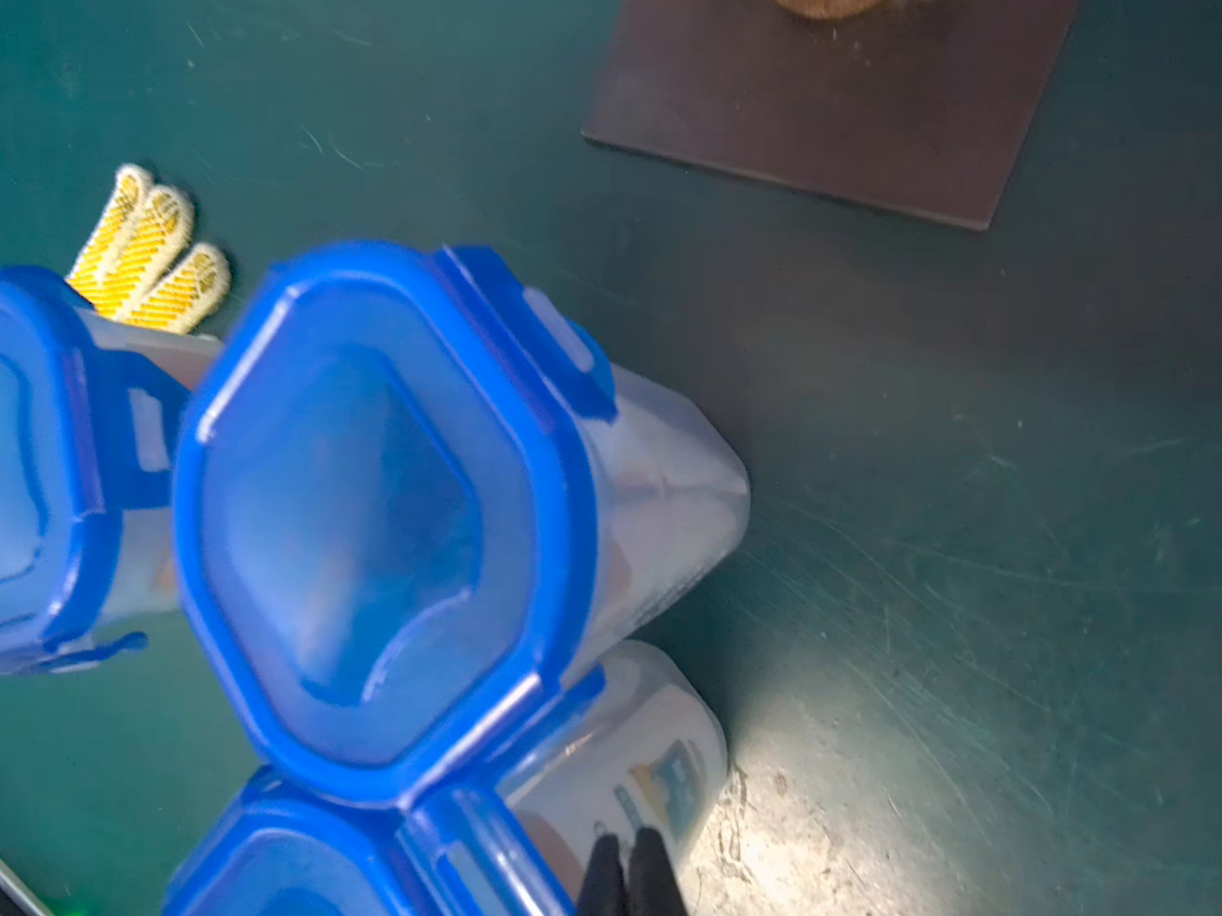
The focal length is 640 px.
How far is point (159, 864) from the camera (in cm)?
37.0
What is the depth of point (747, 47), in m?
0.22
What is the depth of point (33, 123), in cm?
40.4
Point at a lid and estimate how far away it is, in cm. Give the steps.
Position in the image: (361, 385)
Edge pixels: (354, 803), (414, 252)
Apparent size = √((414 - 354)² + (803 - 252)²) = 554 px
Real size ≈ 8.7 cm
Depth = focal length × real size / apparent size = 640 × 8.7 / 554 = 10.1 cm
